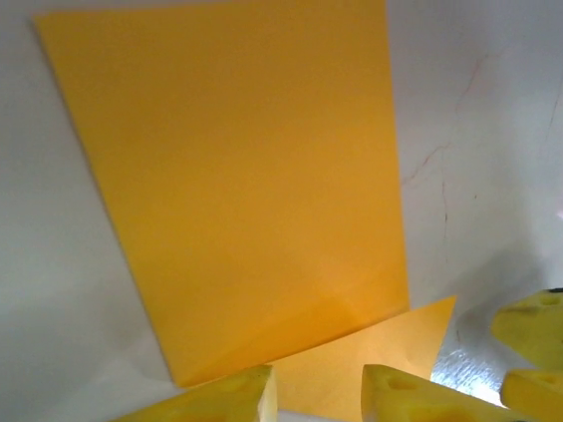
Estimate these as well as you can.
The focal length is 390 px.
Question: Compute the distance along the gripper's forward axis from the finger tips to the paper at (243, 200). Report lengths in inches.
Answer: 1.7 in

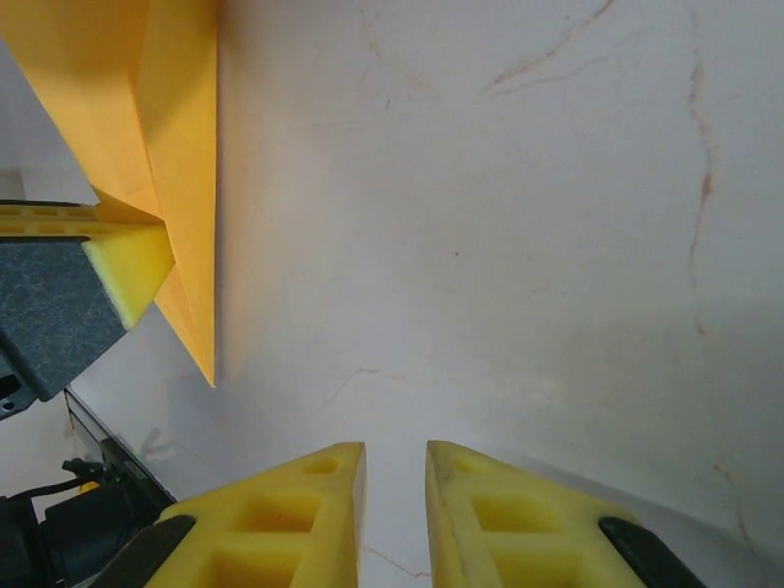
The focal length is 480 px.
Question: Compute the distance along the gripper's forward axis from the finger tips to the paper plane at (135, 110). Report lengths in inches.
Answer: 3.6 in

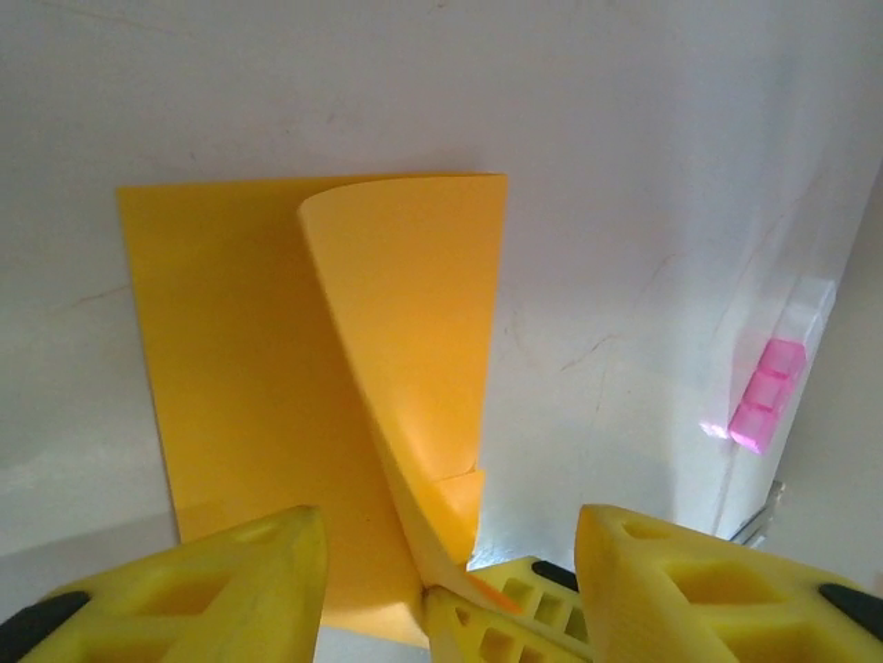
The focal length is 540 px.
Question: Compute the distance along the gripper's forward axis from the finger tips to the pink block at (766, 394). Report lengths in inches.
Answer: 10.9 in

